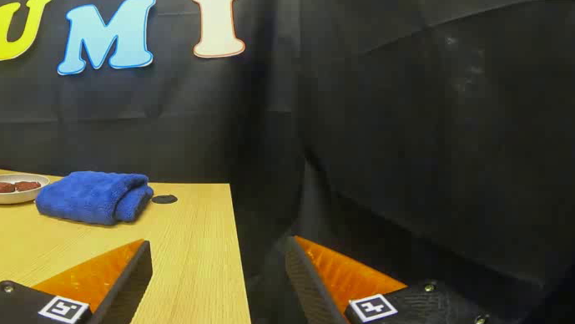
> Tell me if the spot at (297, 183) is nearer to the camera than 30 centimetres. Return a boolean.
false
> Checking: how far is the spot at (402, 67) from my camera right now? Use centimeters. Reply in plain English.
42.8 centimetres, roughly.
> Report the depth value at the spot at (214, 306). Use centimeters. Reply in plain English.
The camera is 19.2 centimetres from the spot at (214, 306).
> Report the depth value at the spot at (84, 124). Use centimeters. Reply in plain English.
It's roughly 49.9 centimetres from the lens.
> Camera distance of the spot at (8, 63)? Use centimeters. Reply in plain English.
Approximately 37.7 centimetres.
